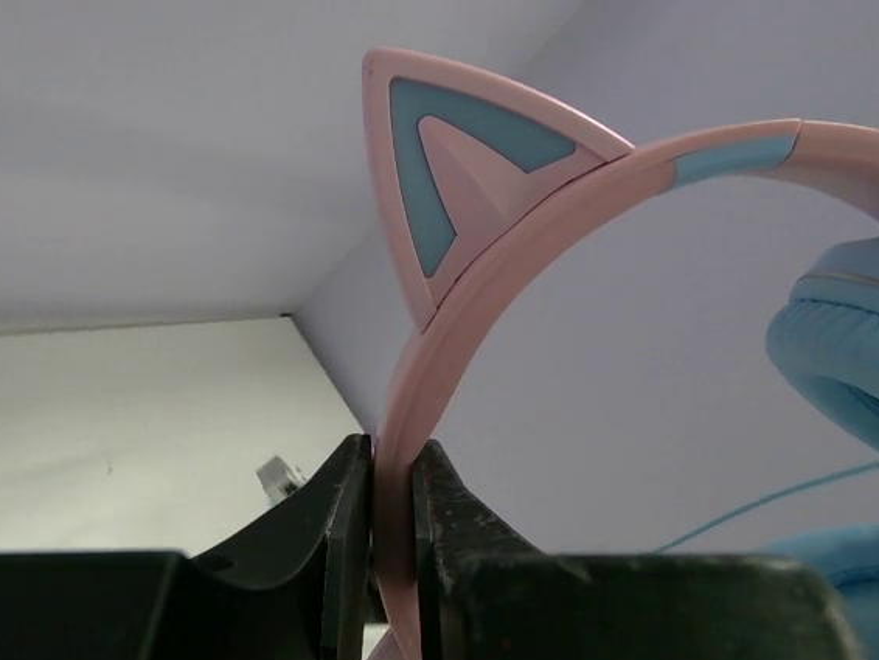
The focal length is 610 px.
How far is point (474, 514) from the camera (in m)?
0.095
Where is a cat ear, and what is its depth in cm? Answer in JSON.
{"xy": [471, 148], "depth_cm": 11.7}
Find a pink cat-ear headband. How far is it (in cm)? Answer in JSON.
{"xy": [496, 177], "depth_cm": 11.7}
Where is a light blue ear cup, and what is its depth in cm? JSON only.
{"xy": [862, 558], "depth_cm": 15.6}
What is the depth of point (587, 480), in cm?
88.6
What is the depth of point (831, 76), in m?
0.670
